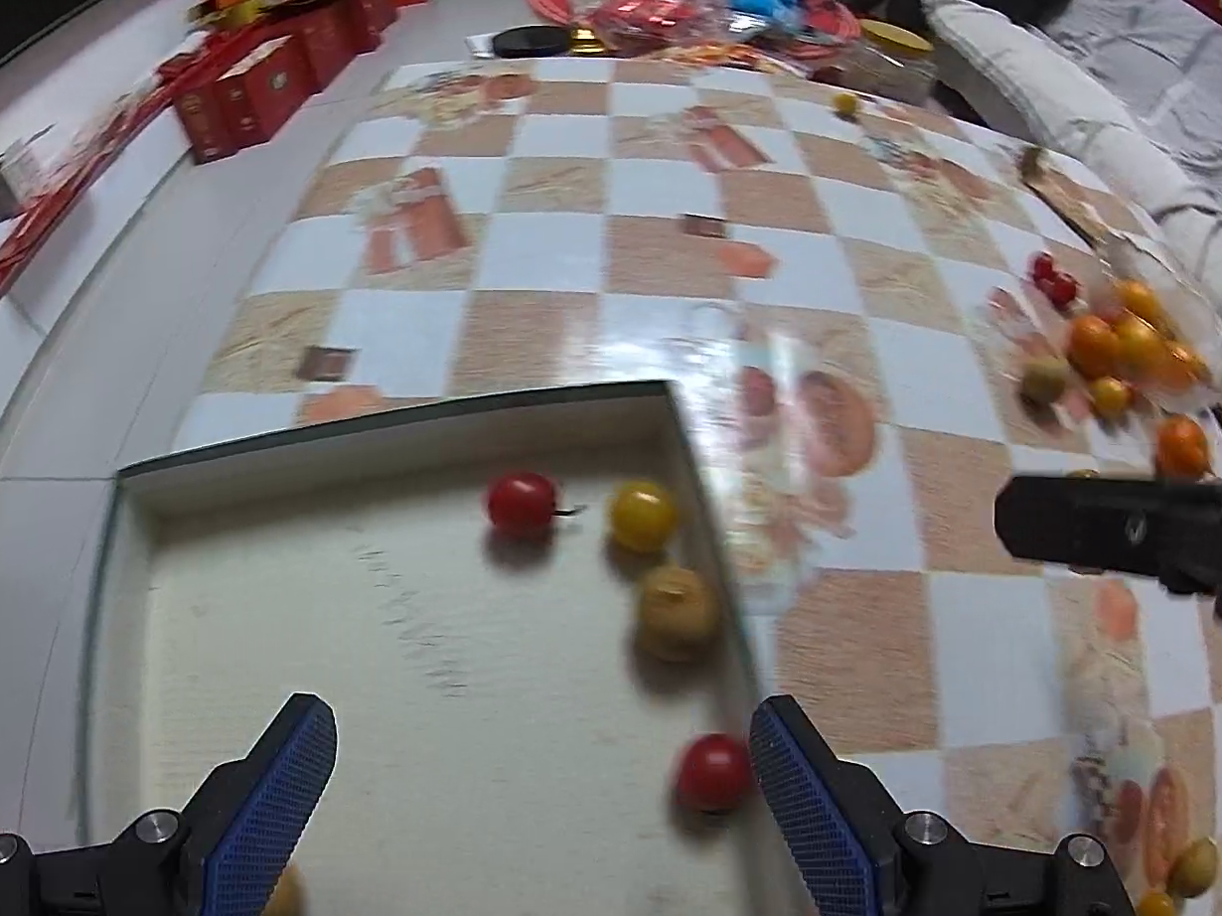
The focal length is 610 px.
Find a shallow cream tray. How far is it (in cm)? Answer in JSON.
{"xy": [218, 493], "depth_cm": 21.0}
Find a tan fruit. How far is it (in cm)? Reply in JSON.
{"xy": [678, 614], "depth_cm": 16.9}
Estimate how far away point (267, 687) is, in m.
0.186
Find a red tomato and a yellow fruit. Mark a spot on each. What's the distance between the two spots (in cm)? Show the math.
Red tomato: pixel (522, 504), depth ≈ 19.6 cm
Yellow fruit: pixel (643, 512), depth ≈ 19.4 cm
Difference across the image ≈ 3.9 cm
Depth difference = 19.6 − 19.4 = 0.2 cm
Straight-line distance = √(difference across the image² + depth difference²) = √(3.9² + 0.2²) = 3.9 cm
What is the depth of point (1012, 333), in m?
0.245
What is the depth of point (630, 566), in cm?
20.1
